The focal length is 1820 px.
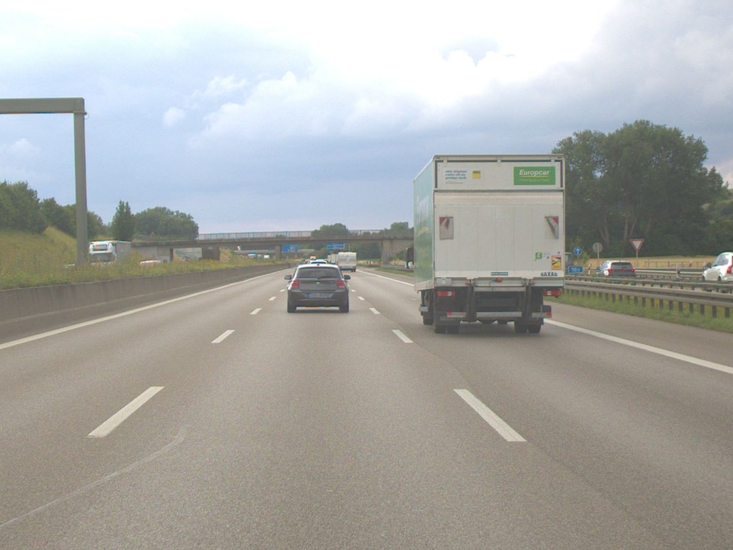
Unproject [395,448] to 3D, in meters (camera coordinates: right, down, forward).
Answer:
(0.24, 1.37, 14.51)

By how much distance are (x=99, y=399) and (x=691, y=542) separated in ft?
34.5

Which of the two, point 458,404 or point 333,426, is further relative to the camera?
point 458,404

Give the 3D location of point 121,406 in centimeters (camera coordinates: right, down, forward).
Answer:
(-246, 132, 1826)

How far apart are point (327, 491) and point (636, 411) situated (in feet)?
22.3

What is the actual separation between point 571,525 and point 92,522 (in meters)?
2.72

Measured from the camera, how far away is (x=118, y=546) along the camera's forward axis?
9464 millimetres

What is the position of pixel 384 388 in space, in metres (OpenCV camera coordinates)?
(0.21, 1.30, 20.98)

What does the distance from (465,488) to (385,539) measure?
7.41 feet

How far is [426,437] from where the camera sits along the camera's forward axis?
601 inches

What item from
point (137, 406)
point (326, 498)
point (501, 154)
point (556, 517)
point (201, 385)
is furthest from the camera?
point (501, 154)

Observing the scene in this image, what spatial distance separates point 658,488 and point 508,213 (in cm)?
2188

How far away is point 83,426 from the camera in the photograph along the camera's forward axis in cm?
1608

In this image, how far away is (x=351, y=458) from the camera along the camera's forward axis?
44.7 ft

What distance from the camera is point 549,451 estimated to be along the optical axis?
14.2 m

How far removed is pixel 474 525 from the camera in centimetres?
1036

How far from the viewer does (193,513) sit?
10.6 metres

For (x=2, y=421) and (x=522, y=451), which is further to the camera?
(x=2, y=421)

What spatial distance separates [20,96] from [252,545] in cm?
5734

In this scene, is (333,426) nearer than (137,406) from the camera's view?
Yes

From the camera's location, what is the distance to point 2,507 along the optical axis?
10.9 metres

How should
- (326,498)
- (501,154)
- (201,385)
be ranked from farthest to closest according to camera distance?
(501,154), (201,385), (326,498)

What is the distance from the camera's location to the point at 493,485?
12276mm
